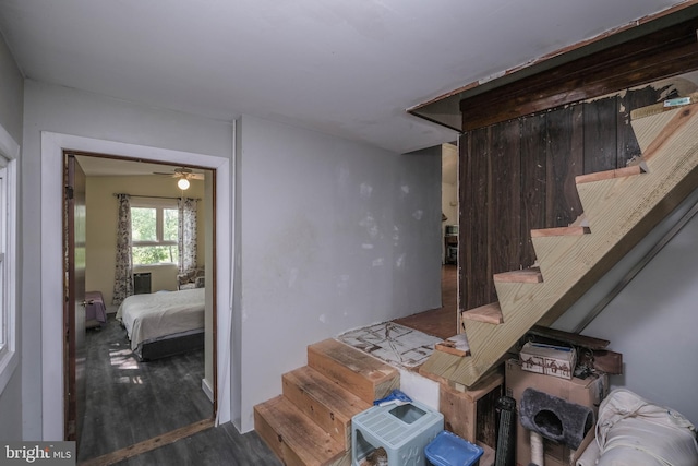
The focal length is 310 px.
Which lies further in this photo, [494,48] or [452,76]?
[452,76]

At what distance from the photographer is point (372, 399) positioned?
211cm

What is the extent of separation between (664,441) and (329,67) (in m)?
2.24

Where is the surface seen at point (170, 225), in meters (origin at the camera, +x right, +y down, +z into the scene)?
(-3.76, -0.16, 6.61)

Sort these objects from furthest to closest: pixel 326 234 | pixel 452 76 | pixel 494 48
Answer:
1. pixel 326 234
2. pixel 452 76
3. pixel 494 48

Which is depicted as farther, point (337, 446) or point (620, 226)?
point (337, 446)

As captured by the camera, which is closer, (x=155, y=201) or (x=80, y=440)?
(x=80, y=440)

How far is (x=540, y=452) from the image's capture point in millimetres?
1685

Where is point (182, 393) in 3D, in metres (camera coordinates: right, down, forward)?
(-1.56, 1.50, 2.94)

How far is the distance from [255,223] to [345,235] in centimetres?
89

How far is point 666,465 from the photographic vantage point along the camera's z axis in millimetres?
1184

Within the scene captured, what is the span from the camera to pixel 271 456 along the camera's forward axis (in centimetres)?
213

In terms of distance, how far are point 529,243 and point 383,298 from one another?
162 centimetres

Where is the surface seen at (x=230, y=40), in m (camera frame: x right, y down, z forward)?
(-0.53, -0.86, 1.41)

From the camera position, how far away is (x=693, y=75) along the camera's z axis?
1.52 meters

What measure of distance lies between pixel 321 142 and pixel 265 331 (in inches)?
65.3

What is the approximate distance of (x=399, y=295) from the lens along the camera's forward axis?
11.4ft

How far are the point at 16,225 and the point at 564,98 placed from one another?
3124mm

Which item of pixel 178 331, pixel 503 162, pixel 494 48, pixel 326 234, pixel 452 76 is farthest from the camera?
pixel 178 331

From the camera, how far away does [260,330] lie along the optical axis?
2436 mm

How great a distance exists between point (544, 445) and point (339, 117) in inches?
97.1

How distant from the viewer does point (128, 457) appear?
2.10 meters

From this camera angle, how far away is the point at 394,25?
133 centimetres
